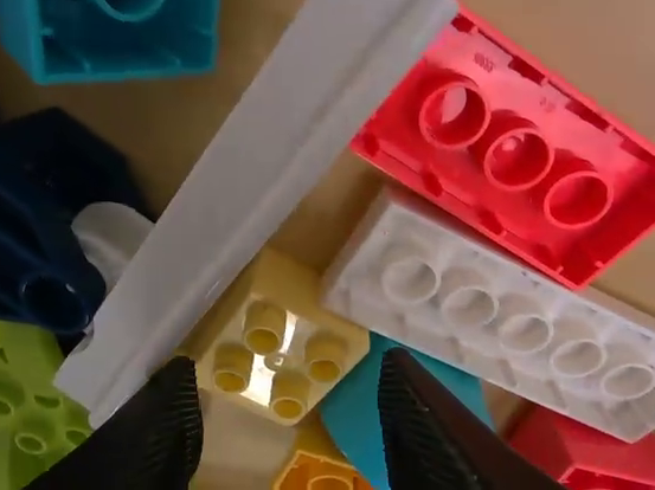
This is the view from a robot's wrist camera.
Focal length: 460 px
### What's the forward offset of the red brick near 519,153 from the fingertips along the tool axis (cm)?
1.9 cm

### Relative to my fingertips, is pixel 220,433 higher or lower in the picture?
Lower

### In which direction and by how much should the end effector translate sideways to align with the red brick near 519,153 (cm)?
Right 4.7 cm

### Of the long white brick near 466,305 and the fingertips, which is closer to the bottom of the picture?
The fingertips

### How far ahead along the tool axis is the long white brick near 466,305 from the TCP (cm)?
1.7 cm

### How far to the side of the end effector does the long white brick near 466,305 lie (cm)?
Right 4.2 cm

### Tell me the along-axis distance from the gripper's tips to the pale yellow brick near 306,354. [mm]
13 mm

